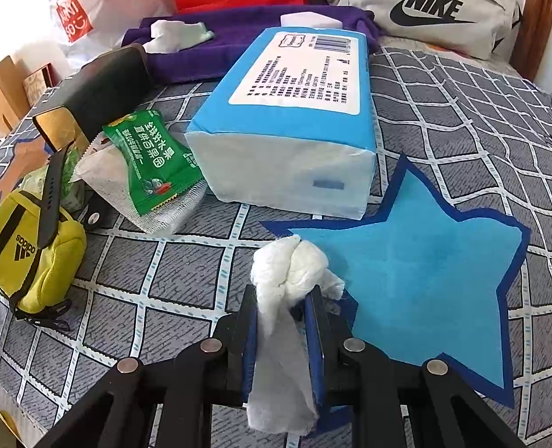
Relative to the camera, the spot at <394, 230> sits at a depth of 140 mm.
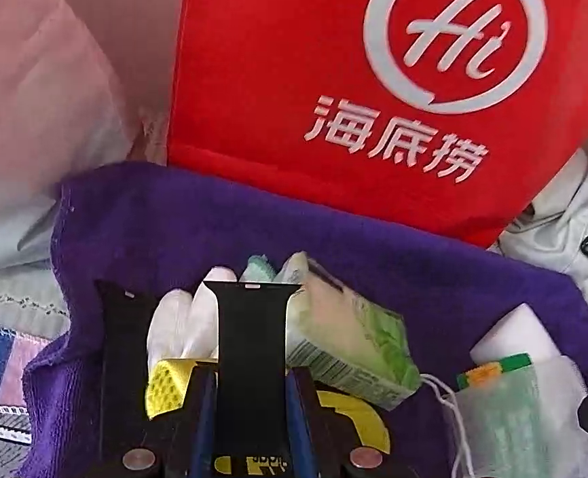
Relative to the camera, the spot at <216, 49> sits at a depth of 165 mm.
